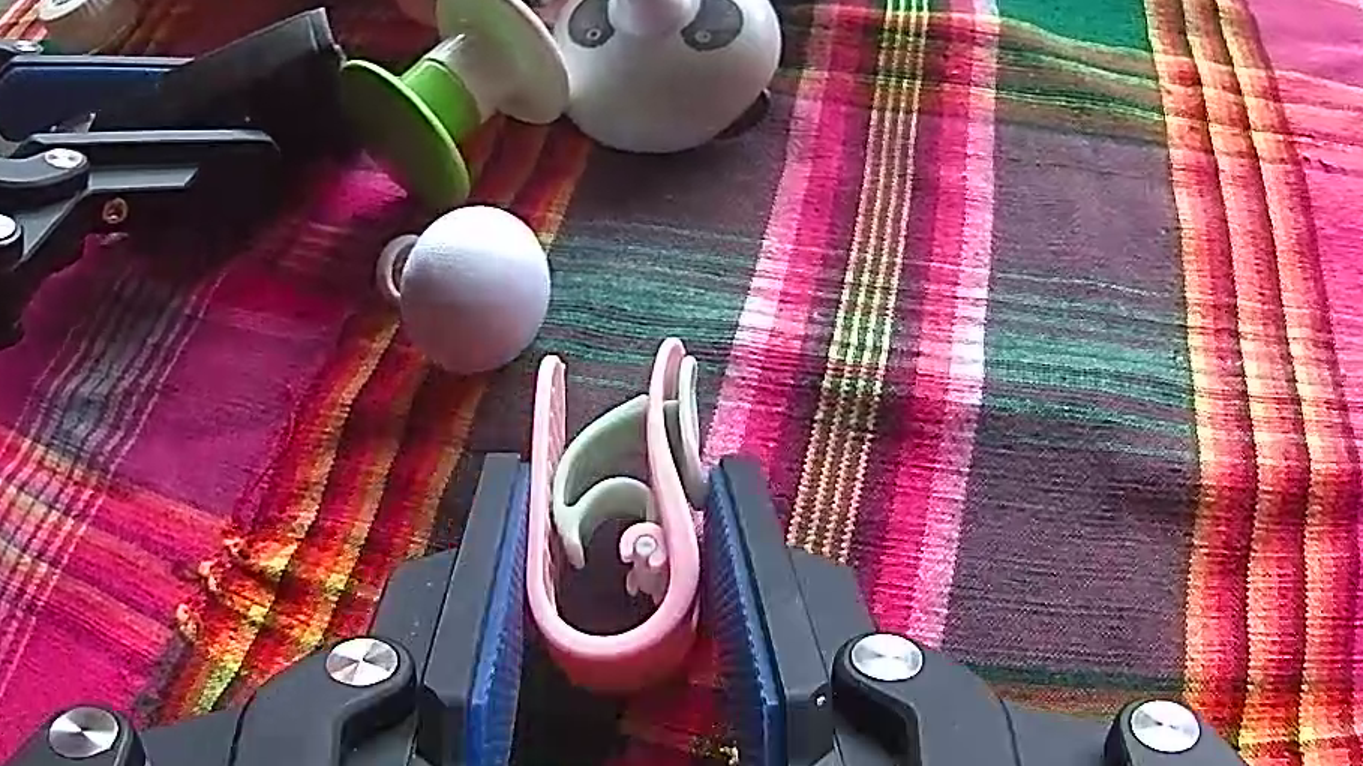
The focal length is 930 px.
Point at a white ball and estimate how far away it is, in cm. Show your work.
Position in the image: (474, 281)
Edge pixels: (398, 326), (546, 256)
Size in pixels = √((546 - 398)² + (326 - 256)²) = 164 px
Actual size ≈ 2.5 cm
Distance = focal length × actual size / size in pixels = 930 × 2.5 / 164 = 14.2 cm
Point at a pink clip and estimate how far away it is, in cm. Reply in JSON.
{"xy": [617, 552], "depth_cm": 11.4}
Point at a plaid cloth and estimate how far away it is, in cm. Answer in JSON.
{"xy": [1290, 297], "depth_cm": 13.2}
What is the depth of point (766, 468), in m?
0.132
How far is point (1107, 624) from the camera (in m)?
0.108
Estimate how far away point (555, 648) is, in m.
0.103
